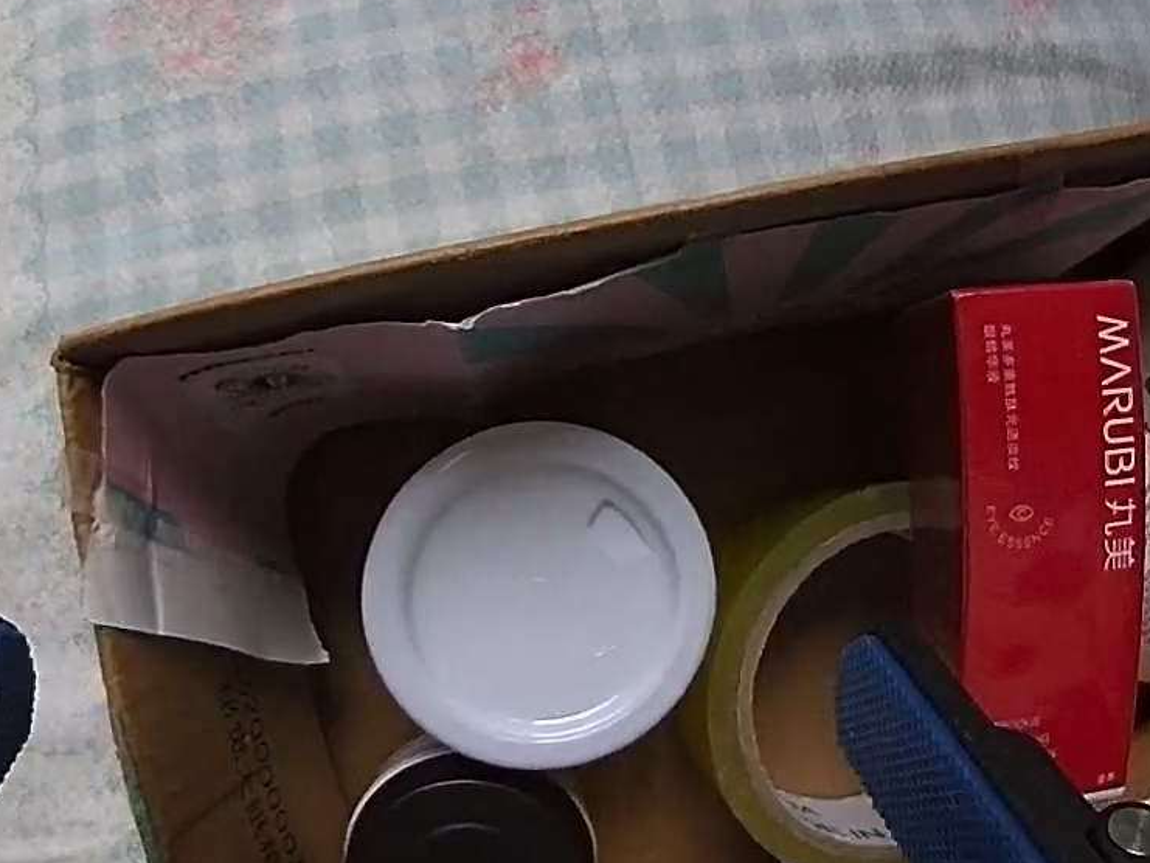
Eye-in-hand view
Horizontally in the image, is the dropped white-lidded jar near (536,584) on the left or the right of the red carton near (1028,408)?
Left
Does the dropped white-lidded jar span less than 5 inches in width? Write 1 for yes and 0 for no.
1
To bring the red carton near (1028,408) over to the dropped white-lidded jar, does the robot need to move it down or up in the image?
Down
